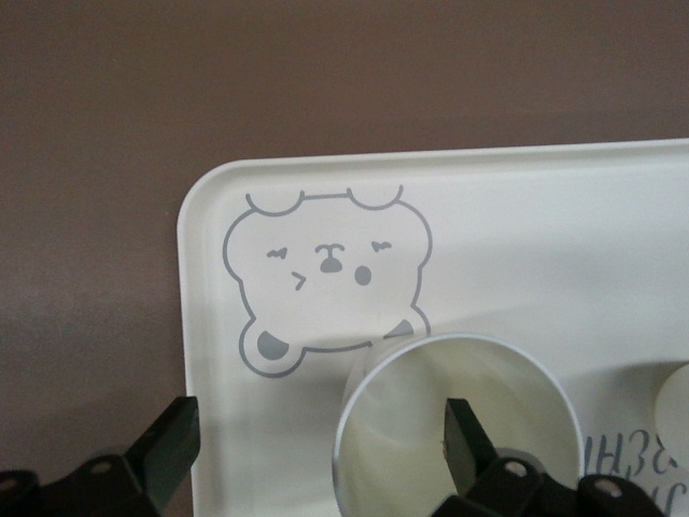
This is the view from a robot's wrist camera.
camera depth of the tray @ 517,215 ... 9 inches.
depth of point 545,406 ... 7 inches.
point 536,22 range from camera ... 9 inches.
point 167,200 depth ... 8 inches.
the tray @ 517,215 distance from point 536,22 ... 4 inches.
